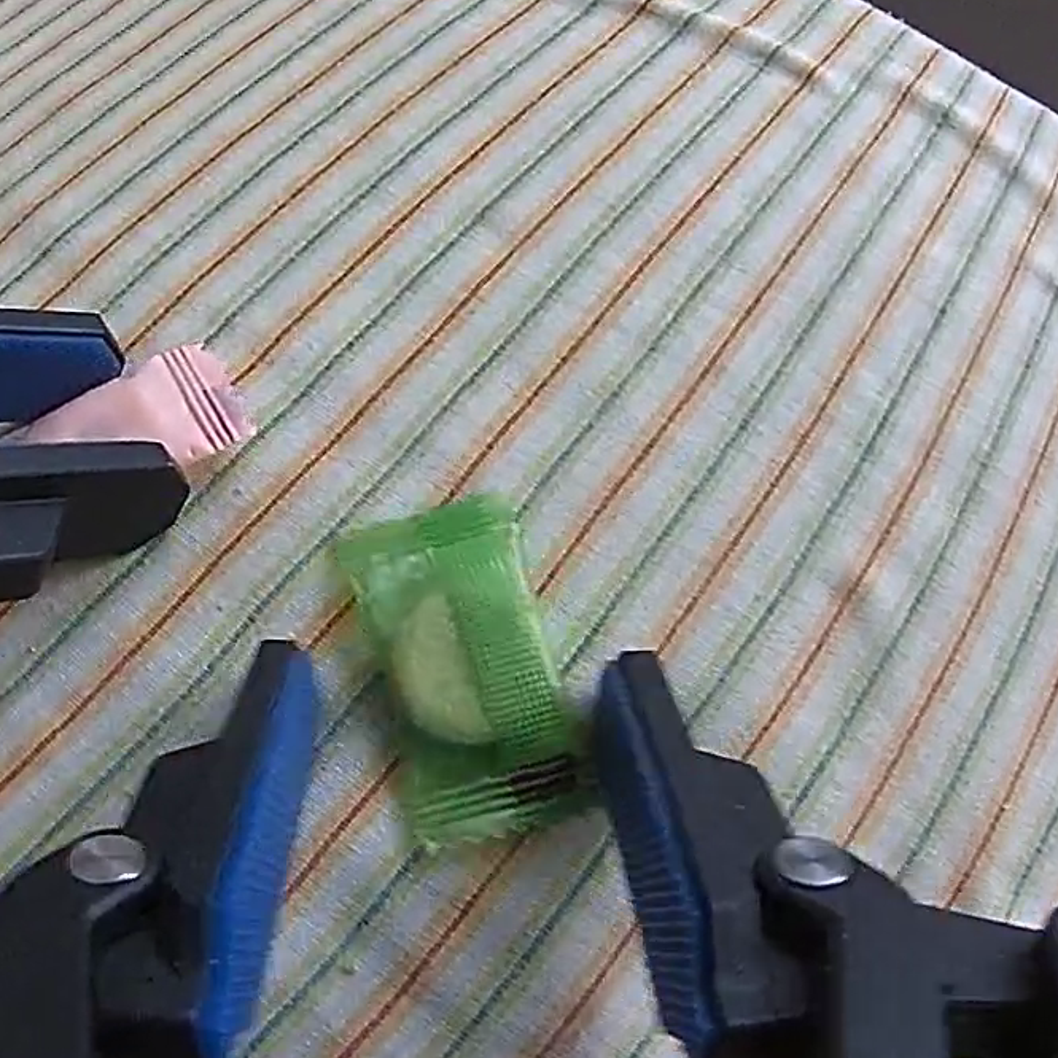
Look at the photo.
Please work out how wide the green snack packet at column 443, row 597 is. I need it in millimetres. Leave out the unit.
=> 20
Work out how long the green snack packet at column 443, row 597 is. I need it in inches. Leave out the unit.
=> 1.7
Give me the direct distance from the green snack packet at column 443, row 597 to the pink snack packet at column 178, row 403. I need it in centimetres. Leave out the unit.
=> 4.9
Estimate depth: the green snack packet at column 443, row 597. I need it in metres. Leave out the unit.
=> 0.126
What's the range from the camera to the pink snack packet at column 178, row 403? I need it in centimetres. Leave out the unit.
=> 14.0
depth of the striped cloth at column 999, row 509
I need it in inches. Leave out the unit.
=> 5.5
